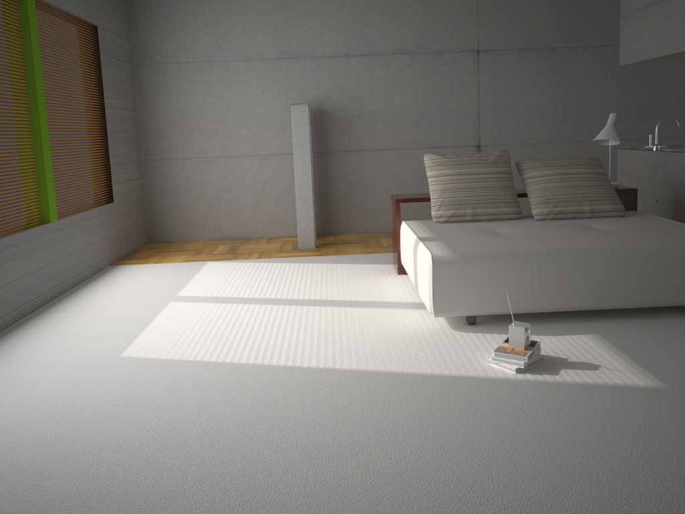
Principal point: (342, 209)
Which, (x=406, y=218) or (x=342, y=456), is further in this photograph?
(x=406, y=218)

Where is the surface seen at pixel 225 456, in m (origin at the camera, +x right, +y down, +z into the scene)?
(-0.50, 1.05, 2.51)

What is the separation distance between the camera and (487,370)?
3281 mm

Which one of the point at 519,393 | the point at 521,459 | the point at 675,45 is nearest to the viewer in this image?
the point at 521,459

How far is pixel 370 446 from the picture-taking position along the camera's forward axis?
254 centimetres

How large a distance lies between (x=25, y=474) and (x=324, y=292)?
9.37 ft

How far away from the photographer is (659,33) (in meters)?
5.96

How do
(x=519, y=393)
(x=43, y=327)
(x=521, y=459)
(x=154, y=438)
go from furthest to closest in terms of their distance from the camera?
(x=43, y=327) → (x=519, y=393) → (x=154, y=438) → (x=521, y=459)

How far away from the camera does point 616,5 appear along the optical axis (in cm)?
760

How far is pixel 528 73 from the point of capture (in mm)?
7680

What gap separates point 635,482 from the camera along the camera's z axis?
2208 millimetres

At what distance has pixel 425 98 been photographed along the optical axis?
7.69 meters

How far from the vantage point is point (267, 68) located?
760 centimetres

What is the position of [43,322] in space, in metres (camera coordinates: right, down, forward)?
(-2.28, 0.86, 4.52)

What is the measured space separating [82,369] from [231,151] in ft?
14.8

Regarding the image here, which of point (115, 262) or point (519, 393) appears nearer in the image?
point (519, 393)

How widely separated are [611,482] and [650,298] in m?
2.07

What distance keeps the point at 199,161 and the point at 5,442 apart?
5314mm

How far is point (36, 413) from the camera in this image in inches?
118

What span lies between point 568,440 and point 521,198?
18.6 feet

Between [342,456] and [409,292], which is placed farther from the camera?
[409,292]

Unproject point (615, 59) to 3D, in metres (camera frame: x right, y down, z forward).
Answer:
(3.55, -1.95, 7.68)

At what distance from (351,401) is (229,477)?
0.80 m
